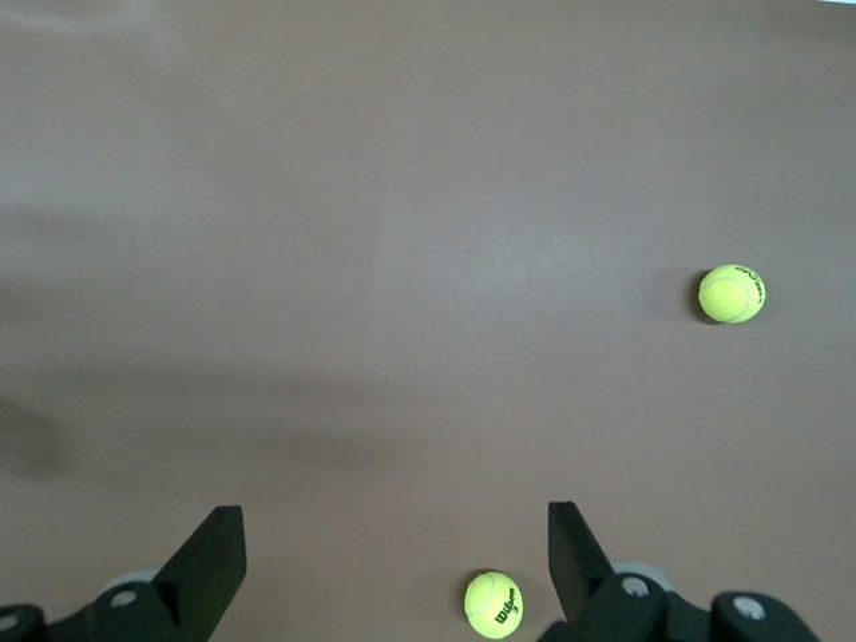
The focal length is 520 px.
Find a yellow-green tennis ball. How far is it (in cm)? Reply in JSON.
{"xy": [491, 601], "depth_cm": 57.8}
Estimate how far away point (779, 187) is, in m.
0.610
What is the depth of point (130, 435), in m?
0.632
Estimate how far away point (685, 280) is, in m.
0.616
